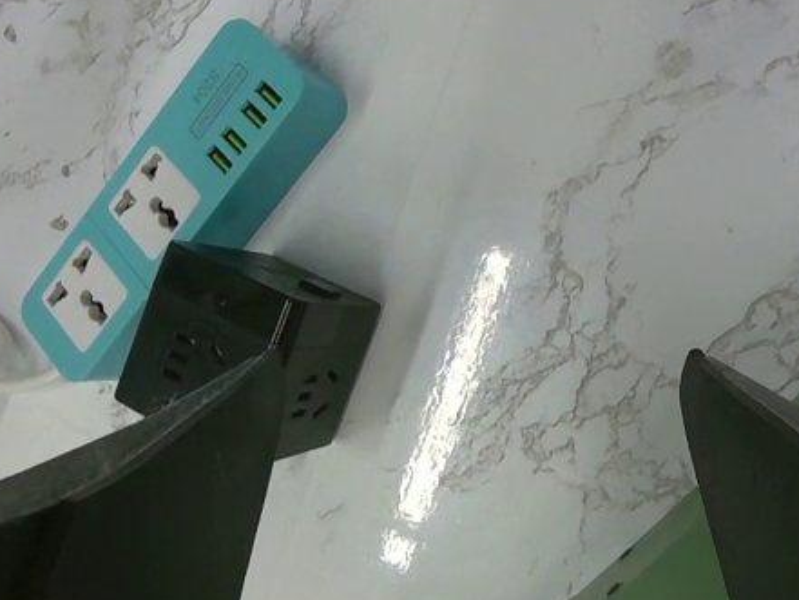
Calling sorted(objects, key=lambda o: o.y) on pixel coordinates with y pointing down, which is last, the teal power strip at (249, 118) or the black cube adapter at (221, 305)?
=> the black cube adapter
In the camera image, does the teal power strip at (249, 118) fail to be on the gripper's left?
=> no
